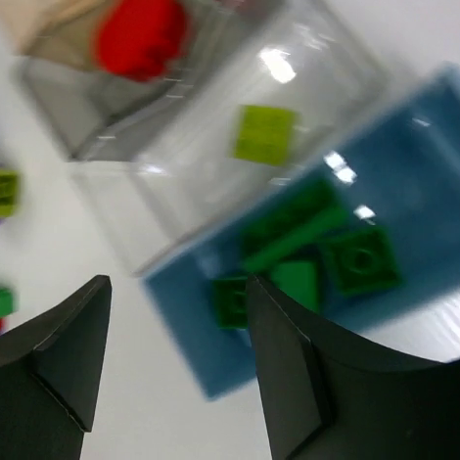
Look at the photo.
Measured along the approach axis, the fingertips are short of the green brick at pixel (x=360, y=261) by 0.04 metres.
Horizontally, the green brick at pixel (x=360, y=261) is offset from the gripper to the right.
